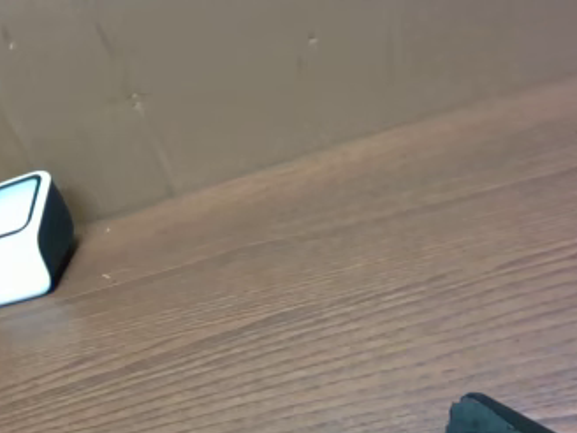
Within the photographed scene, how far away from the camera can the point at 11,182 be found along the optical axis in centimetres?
58.6

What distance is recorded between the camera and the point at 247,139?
621 mm

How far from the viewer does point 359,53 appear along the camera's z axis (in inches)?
22.84

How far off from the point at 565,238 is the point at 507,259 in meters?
0.038

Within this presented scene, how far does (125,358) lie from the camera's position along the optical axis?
41.2 centimetres

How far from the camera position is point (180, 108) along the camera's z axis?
60.2 cm

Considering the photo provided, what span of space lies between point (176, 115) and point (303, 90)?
135mm

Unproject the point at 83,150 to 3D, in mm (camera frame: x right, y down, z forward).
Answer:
(-234, -76, 623)

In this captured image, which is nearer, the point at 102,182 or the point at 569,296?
the point at 569,296

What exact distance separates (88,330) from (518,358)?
1.031ft

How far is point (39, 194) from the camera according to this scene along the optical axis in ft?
1.823

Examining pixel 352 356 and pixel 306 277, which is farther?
pixel 306 277

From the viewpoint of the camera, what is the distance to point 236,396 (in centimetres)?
35.1

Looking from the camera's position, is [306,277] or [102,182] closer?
[306,277]

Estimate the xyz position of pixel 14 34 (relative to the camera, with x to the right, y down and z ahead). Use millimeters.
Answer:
(-286, -193, 555)

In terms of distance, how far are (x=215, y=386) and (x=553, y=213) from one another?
254mm

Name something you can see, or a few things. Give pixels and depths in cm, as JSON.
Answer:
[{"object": "scanner", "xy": [18, 240], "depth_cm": 51.7}, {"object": "brown cardboard wall", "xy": [322, 20], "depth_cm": 56.3}]

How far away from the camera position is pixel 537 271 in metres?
0.377
